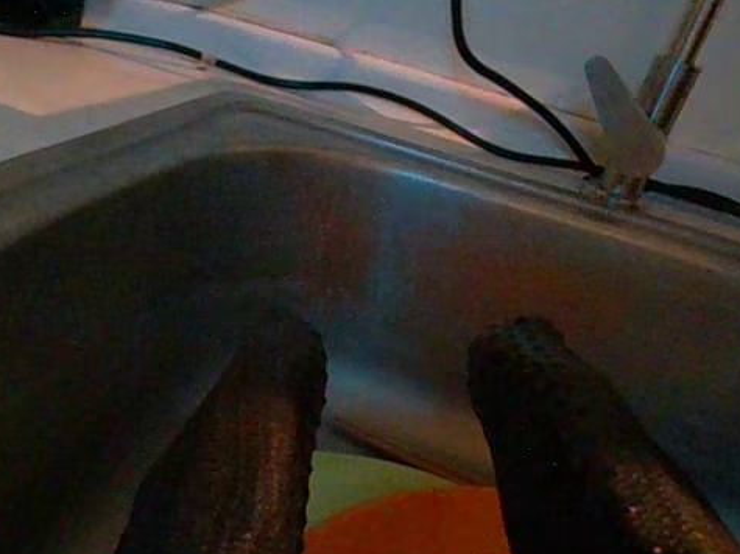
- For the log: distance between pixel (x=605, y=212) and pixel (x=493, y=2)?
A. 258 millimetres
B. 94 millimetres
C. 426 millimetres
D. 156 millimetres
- D
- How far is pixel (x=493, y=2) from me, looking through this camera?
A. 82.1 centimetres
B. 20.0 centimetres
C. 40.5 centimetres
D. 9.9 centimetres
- C
